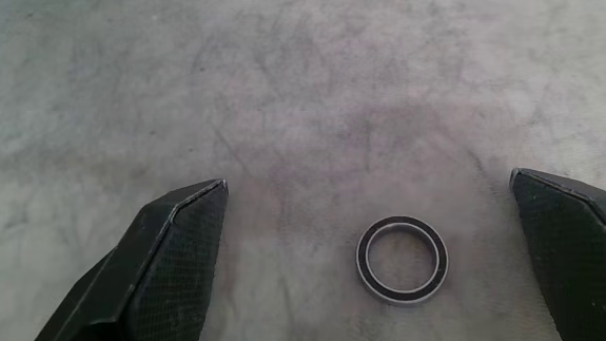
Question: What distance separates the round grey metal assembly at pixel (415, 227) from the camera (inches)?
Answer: 3.9 inches.

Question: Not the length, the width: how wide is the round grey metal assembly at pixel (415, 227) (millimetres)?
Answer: 21 millimetres.

